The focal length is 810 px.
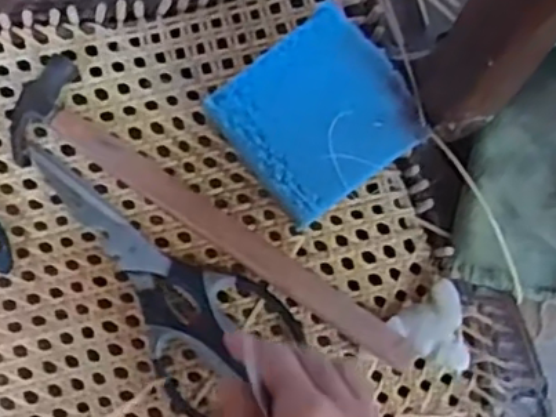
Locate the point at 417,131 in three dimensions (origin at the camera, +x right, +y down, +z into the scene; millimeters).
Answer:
(77, -42, 450)

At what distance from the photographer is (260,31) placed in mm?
491

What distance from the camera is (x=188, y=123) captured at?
0.483 metres

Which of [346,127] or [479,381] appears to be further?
[479,381]

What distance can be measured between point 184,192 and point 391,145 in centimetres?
12.4

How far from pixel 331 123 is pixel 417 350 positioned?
0.473ft

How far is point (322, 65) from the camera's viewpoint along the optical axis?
44.2 cm

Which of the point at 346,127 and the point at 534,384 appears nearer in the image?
the point at 346,127

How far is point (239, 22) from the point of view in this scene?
1.609 ft

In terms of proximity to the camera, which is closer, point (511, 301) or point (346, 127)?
point (346, 127)

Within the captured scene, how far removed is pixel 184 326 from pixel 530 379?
0.213 metres

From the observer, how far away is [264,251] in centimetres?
48.4

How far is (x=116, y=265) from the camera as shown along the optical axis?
1.546ft

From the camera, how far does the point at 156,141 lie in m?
0.479

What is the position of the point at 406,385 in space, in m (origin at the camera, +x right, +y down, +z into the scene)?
(0.077, 0.107, 0.490)

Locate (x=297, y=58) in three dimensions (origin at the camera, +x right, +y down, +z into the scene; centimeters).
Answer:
(1.0, -8.1, 44.3)

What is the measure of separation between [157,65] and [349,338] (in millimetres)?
199

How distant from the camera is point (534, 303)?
1.744ft

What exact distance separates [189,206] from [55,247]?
0.082m

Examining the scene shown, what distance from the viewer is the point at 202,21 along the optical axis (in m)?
0.488

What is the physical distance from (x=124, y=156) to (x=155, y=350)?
0.115 m
